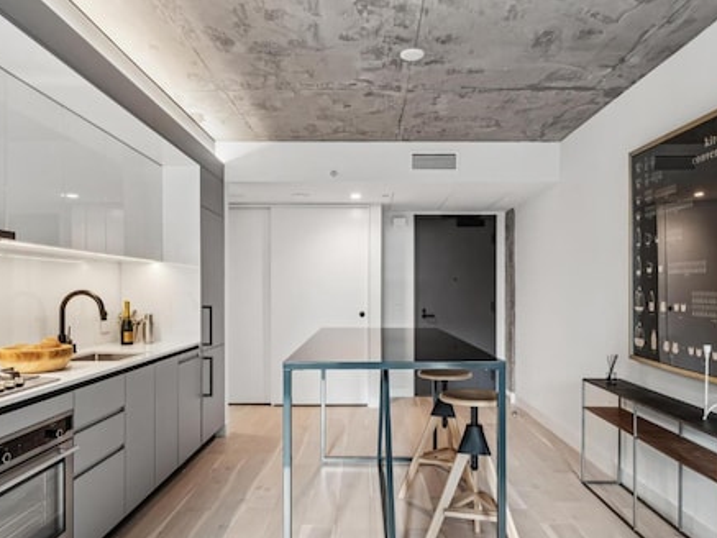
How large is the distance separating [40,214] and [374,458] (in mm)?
2605

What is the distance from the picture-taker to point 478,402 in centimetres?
242

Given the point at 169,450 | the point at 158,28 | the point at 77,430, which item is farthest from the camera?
the point at 169,450

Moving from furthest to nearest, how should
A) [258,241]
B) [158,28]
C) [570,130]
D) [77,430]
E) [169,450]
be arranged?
[258,241], [570,130], [169,450], [158,28], [77,430]

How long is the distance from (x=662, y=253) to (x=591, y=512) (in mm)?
1490

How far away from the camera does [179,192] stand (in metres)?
3.83

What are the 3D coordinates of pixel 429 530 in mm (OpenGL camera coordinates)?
(335, -1243, -2305)

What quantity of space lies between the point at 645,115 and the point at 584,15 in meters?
0.91

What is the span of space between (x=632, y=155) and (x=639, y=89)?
404 mm

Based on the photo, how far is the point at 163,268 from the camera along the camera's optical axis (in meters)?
3.75

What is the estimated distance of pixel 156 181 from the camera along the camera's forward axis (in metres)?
3.70

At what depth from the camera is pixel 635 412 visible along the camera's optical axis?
8.15 ft

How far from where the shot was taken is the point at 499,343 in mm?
5923

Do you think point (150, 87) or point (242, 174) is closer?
point (150, 87)

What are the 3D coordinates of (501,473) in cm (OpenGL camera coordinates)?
(54, -78, -186)

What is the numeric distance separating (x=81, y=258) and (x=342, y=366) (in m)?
2.13

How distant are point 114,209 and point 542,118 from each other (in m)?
3.00

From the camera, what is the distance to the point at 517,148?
437cm

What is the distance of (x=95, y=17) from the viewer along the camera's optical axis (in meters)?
2.45

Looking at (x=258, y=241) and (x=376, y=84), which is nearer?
(x=376, y=84)

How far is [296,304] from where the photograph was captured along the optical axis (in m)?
5.37

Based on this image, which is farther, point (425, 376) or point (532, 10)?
point (425, 376)

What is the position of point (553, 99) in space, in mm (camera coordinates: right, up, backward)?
(1305, 1125, -3390)
